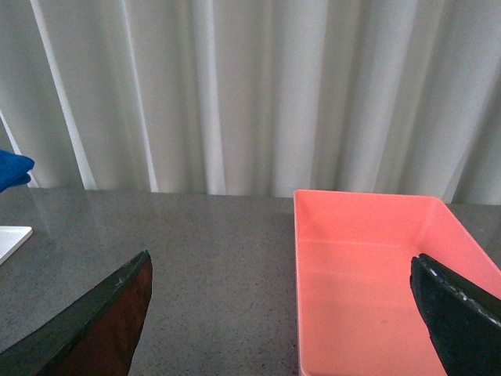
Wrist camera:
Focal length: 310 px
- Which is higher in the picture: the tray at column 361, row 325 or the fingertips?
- the fingertips
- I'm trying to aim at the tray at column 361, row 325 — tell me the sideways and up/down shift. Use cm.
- right by 14 cm; down by 29 cm
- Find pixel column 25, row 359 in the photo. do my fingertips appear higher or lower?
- higher
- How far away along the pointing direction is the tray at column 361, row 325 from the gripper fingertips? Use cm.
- 19 cm
